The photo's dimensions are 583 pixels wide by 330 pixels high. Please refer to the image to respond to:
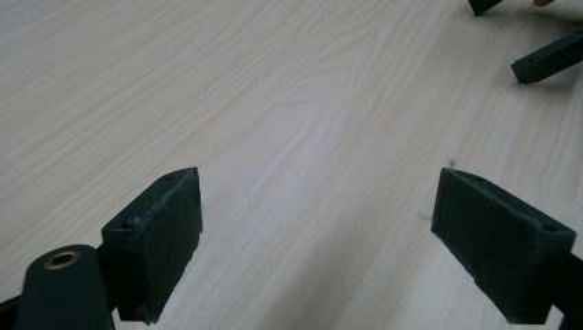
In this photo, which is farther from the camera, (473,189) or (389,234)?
(389,234)

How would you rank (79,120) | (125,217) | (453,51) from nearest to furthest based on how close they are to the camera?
(125,217) → (79,120) → (453,51)

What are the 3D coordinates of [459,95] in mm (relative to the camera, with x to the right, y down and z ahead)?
(125, -52, 221)

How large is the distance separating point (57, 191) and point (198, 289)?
11.5cm

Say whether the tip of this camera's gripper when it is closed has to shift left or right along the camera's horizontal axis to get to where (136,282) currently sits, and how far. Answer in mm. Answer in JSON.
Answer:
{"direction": "left", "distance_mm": 43}

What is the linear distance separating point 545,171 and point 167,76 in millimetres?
276

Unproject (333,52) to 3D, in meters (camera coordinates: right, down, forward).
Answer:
(0.035, -0.095, 0.252)

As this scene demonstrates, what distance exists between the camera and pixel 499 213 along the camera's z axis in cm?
7.1

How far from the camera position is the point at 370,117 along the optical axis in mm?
211

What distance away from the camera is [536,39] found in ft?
0.84

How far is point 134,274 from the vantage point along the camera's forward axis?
6.4 centimetres

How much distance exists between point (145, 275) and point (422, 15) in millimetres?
312

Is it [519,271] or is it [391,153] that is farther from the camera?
[391,153]

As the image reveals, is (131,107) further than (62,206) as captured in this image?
Yes

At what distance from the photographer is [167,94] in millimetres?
230

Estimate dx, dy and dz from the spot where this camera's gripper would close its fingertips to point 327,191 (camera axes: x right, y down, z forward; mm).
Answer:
(12, 9, 66)

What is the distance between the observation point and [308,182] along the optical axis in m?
0.18

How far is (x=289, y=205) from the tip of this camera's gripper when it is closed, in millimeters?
65

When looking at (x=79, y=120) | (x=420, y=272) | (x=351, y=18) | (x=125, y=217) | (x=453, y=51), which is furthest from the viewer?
(x=351, y=18)

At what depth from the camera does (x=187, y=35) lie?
0.27 m

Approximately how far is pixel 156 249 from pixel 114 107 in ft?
0.65

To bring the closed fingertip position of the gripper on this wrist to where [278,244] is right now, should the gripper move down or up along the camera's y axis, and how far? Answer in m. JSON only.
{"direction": "down", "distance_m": 0.036}

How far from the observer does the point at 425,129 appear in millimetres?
204

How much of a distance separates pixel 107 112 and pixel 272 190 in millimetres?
143

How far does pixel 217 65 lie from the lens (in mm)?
247

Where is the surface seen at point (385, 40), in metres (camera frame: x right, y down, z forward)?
(0.082, -0.109, 0.259)

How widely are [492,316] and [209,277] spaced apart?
14.0 cm
